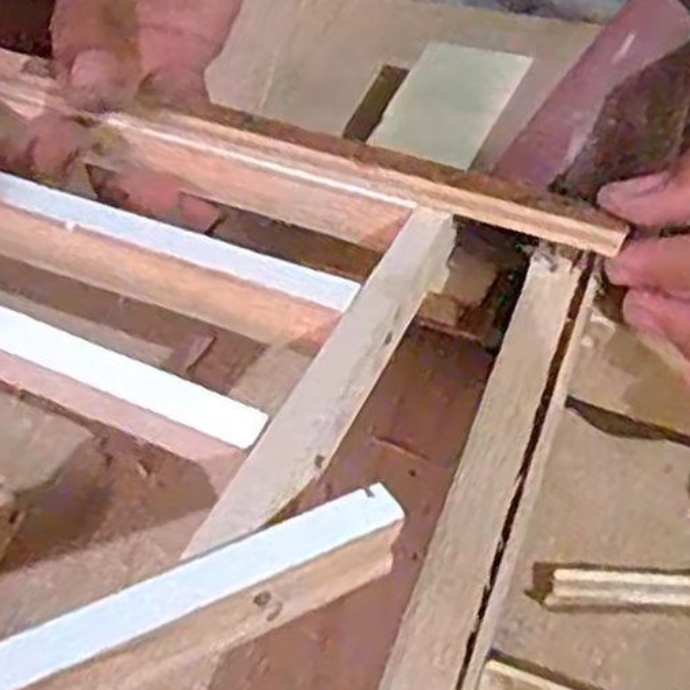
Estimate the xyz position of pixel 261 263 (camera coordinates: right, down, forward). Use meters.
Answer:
(-0.019, -0.019, 0.232)

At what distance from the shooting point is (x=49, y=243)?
9.58 inches

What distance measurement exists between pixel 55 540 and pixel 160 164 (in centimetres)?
11.0

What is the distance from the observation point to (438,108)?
33.4 cm

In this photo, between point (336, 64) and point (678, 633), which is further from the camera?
point (336, 64)

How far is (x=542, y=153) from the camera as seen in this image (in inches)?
11.56

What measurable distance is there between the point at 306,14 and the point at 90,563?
0.801 feet

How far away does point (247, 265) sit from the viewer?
0.232 metres

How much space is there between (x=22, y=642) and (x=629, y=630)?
0.555 ft

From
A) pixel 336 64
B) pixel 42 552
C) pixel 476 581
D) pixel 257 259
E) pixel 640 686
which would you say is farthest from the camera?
pixel 336 64

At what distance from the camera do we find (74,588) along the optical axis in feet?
0.899

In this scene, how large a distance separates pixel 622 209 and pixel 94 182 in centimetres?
14.6

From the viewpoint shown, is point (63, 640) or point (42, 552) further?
point (42, 552)

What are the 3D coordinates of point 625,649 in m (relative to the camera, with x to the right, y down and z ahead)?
(0.074, 0.080, 0.264)

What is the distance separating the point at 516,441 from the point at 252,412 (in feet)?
0.209

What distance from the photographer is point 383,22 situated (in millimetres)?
406

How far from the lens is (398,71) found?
38.6 centimetres

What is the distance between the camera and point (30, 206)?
244mm

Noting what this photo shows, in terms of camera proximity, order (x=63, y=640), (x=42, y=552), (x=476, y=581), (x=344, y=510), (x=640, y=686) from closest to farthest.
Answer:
(x=63, y=640) < (x=344, y=510) < (x=476, y=581) < (x=640, y=686) < (x=42, y=552)

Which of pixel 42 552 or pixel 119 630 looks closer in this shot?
pixel 119 630

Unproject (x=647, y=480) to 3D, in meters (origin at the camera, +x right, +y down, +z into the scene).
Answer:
(0.089, 0.039, 0.292)

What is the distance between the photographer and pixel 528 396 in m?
0.234
